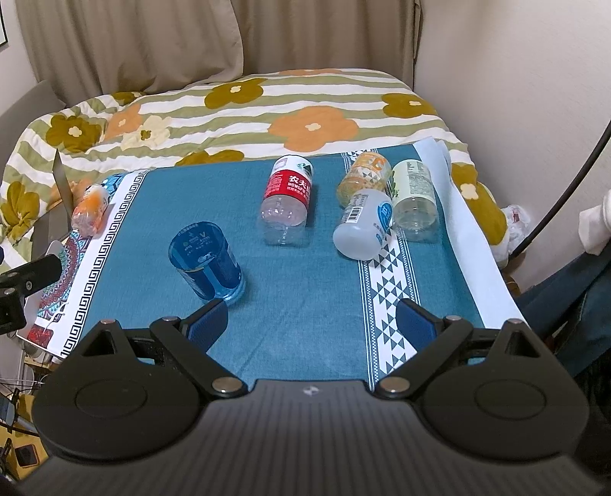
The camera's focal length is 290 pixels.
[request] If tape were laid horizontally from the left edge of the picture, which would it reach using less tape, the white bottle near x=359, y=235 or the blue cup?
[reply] The blue cup
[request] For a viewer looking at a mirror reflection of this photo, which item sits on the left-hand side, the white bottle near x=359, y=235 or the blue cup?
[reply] The white bottle
